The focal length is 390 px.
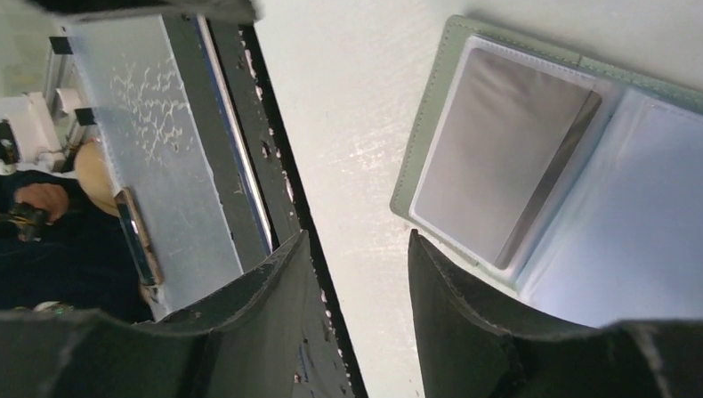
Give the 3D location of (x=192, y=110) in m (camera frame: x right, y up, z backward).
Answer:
(-0.153, 0.085, -0.374)

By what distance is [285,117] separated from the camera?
0.279 metres

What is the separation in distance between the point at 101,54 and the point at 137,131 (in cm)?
12.8

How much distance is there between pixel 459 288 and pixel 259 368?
4.8 centimetres

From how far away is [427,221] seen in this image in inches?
7.80

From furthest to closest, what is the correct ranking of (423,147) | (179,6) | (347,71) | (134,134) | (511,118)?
(134,134), (347,71), (423,147), (511,118), (179,6)

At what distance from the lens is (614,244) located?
13.5 cm

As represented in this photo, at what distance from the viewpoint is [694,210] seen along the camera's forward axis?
4.60 inches

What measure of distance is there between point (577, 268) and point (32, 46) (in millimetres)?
2074

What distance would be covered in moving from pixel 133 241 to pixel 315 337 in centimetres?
44.7

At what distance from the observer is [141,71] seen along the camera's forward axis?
1.466ft

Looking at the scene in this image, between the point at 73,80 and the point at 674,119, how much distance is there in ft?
2.724

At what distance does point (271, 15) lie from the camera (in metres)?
0.260

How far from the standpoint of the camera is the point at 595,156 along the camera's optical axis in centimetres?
13.4

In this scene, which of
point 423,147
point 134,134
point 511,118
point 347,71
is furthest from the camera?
point 134,134

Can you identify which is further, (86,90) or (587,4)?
(86,90)

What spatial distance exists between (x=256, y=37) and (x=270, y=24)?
0.022m

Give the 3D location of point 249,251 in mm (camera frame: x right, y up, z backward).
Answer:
(-95, -50, -364)

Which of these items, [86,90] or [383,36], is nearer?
[383,36]

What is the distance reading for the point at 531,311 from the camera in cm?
7.7

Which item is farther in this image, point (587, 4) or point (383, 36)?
point (383, 36)

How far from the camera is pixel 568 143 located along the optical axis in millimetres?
140

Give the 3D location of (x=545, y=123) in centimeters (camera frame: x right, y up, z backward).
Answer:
(7.5, 2.9, -14.4)
